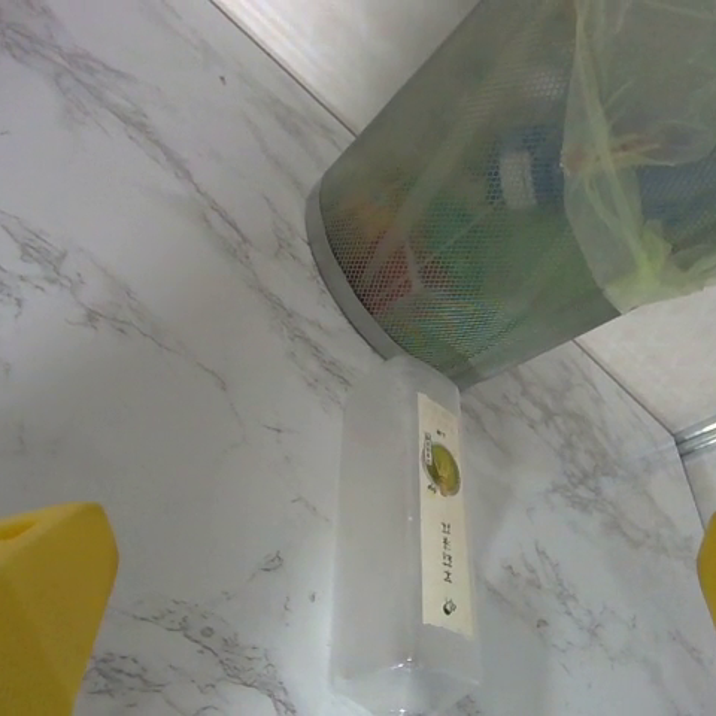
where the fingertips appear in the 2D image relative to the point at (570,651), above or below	above
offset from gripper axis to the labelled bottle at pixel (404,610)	0.1 centimetres left; 14.4 centimetres down
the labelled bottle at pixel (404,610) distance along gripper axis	9.4 centimetres
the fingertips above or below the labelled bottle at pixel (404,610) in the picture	above
